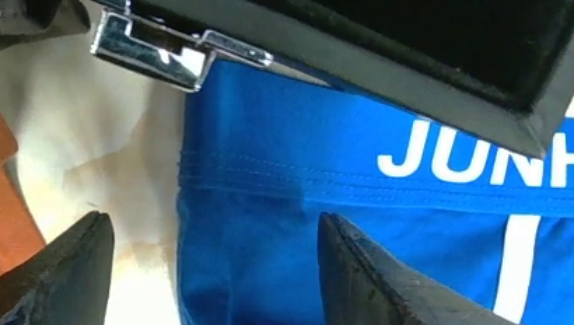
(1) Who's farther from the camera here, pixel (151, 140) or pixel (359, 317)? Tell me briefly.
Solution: Pixel (151, 140) is more distant.
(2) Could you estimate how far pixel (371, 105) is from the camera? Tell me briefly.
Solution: Looks like 0.168 m.
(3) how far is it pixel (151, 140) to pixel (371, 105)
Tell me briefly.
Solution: ~0.060 m
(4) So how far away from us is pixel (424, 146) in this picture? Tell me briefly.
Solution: Around 0.174 m.
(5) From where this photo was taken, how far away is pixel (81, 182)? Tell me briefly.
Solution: It's roughly 0.154 m from the lens.
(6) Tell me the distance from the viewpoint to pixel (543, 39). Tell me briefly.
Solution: The depth is 0.099 m.
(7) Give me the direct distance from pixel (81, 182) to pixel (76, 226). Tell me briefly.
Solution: ~0.030 m
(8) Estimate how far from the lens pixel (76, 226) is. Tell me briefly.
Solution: 0.127 m from the camera.
